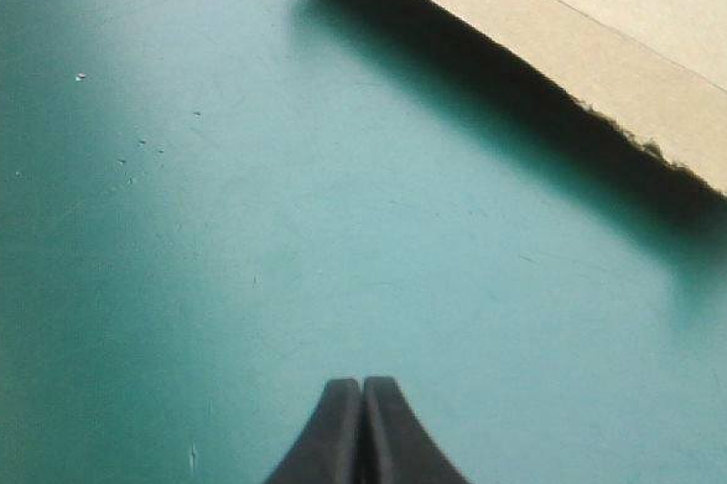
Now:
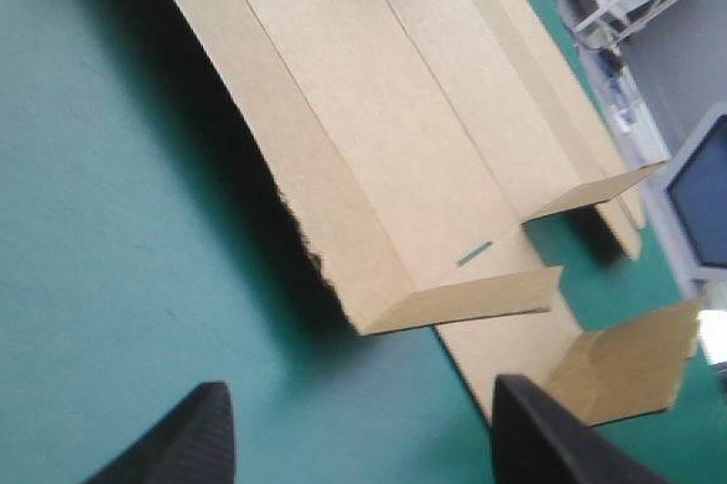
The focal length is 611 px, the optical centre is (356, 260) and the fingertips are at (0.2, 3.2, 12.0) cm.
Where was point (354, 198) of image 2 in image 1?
[664, 70]
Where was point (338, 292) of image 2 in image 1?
[694, 170]
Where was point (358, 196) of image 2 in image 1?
[667, 66]
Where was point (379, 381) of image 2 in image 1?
out of view
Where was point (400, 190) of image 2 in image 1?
[719, 34]
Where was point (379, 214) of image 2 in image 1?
[703, 73]
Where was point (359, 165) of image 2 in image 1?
[653, 35]
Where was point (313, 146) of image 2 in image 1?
[594, 41]
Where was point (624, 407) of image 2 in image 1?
out of view
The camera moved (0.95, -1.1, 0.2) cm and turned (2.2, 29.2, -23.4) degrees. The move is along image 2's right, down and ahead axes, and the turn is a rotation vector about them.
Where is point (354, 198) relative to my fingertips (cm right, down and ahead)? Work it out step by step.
Same point in image 1: (664, 70)
Lens distortion: small, but the shift is too small to rely on once the turn is undone
Depth by eye ~ 32.6 cm
Right of the camera = (x - centre x) * depth / focal length = (354 - 356) * 32.6 / 611 = -0.1 cm
Down from the camera = (y - centre y) * depth / focal length = (198 - 260) * 32.6 / 611 = -3.3 cm
From the fingertips = (right, down, depth) - fingertips = (-0.1, -3.3, 32.6) - (0.2, 3.2, 12.0) = (-0.3, -6.5, 20.6) cm
Is that point where the fingertips would close? no
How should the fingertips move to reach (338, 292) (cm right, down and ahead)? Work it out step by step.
Same point in image 1: (694, 170)
Lens distortion: small, but the shift is too small to rely on once the turn is undone
Depth by eye ~ 28.0 cm
Right of the camera = (x - centre x) * depth / focal length = (338 - 356) * 28.0 / 611 = -0.8 cm
Down from the camera = (y - centre y) * depth / focal length = (292 - 260) * 28.0 / 611 = 1.5 cm
From the fingertips = (right, down, depth) - fingertips = (-0.8, 1.5, 28.0) - (0.2, 3.2, 12.0) = (-1.0, -1.7, 16.0) cm
Is that point where the fingertips would close? no
